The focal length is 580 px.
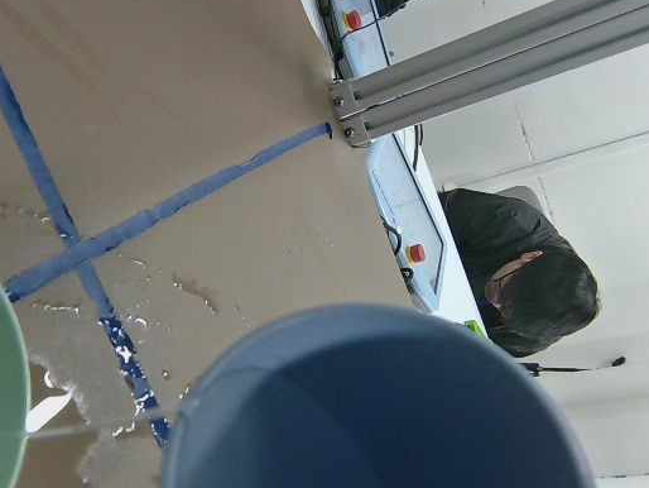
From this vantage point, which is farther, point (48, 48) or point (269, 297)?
point (269, 297)

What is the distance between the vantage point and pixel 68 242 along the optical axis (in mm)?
262

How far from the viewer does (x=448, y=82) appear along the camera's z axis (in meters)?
0.540

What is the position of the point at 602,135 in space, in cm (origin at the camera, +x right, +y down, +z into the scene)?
(106.6, -41.5, 226.1)

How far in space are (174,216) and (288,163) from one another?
0.531ft

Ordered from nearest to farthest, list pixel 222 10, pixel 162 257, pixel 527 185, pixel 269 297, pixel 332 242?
pixel 162 257 < pixel 269 297 < pixel 222 10 < pixel 332 242 < pixel 527 185

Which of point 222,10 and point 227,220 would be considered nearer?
point 227,220

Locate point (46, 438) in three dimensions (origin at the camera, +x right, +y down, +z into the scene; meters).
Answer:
(-0.111, 0.077, 0.231)

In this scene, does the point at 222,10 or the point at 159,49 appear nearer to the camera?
the point at 159,49

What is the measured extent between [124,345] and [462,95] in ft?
1.288

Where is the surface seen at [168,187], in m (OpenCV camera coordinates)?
(-0.090, -0.033, 0.335)

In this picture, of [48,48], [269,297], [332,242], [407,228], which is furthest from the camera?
[407,228]

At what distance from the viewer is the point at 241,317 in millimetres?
369

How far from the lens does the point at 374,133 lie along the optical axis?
583 mm

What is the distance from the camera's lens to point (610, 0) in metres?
0.474

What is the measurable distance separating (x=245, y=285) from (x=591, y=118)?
87.11 inches

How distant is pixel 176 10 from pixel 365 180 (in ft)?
0.955

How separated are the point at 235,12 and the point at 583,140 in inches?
83.99

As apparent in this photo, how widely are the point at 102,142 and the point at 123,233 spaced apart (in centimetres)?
4.8

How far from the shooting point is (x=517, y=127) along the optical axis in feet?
7.706

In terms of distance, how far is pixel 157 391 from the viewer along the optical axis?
29.0 centimetres

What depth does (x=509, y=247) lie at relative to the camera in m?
1.502

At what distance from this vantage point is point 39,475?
22.5cm
